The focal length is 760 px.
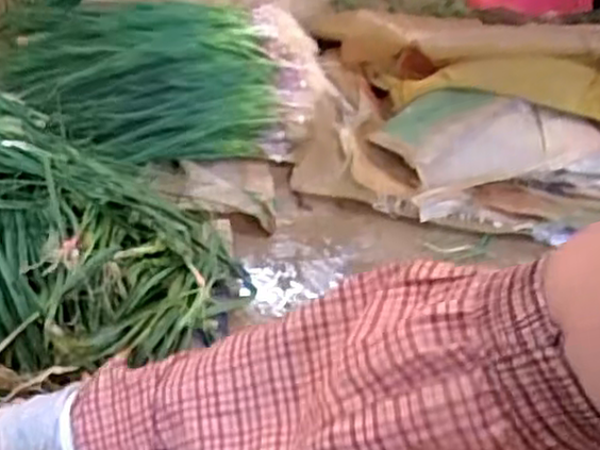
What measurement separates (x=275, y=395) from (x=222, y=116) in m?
1.100

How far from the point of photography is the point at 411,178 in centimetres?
139.3

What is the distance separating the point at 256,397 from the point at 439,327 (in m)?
0.099

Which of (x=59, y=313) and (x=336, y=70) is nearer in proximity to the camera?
(x=59, y=313)

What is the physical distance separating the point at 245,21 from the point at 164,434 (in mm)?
1198

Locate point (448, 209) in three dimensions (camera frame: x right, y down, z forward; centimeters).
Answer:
(23.4, -2.2, 132.1)

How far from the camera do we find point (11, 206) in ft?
2.501

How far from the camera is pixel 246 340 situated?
1.205 ft

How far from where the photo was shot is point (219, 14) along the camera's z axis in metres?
1.471

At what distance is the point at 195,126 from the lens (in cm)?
139.3

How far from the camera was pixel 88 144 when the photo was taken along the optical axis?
133.4 cm

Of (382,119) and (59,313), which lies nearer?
(59,313)

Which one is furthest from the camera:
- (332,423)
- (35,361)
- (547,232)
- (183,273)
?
(547,232)

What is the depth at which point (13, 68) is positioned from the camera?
138.5cm

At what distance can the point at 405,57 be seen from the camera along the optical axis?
1.715m

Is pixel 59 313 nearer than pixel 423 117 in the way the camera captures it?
Yes

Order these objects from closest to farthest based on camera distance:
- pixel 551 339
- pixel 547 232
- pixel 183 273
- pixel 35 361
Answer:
pixel 551 339 → pixel 35 361 → pixel 183 273 → pixel 547 232

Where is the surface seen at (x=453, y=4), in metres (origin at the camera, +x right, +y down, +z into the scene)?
(0.424, -0.629, 2.405)

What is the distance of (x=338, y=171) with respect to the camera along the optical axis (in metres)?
1.514

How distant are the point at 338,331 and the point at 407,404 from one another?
0.073 metres

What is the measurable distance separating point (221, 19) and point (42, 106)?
1.224ft

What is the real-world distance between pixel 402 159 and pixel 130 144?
1.561ft

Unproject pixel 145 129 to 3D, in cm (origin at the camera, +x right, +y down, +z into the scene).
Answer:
(-28.0, -17.3, 136.7)
